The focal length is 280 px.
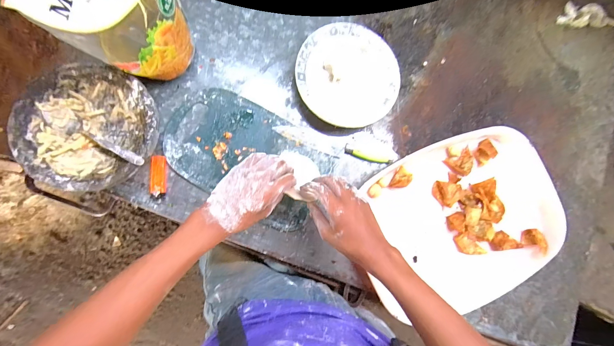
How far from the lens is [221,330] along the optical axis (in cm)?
36.0

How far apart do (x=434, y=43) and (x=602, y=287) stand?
700 mm

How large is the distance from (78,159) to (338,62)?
0.477 meters

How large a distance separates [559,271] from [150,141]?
834mm

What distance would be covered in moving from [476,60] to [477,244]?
395mm

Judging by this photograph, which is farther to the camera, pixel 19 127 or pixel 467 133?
pixel 467 133

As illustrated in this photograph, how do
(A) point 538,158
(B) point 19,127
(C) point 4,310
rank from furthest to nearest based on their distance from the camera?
1. (C) point 4,310
2. (A) point 538,158
3. (B) point 19,127

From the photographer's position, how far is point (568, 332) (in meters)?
0.564

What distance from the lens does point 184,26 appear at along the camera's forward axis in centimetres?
45.6

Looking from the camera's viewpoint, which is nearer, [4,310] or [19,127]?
[19,127]

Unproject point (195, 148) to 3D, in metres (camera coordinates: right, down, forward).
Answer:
(-0.200, -0.043, 0.497)

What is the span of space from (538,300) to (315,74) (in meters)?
0.644

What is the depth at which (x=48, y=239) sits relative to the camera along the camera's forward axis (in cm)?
110.3

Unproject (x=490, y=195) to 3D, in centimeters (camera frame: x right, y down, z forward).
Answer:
(35.8, 4.4, 53.9)

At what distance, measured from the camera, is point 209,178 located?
1.629ft

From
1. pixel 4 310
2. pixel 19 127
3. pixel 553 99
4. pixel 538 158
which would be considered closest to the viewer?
pixel 19 127

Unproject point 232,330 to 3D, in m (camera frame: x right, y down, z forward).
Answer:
(-0.095, 0.201, 0.354)

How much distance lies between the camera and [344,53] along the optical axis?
1.778 feet

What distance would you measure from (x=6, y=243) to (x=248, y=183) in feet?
4.401

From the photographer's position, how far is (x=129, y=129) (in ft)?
1.509

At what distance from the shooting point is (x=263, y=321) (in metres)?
0.363

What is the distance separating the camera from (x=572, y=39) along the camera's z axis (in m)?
0.620

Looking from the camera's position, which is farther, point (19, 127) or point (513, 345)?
point (513, 345)
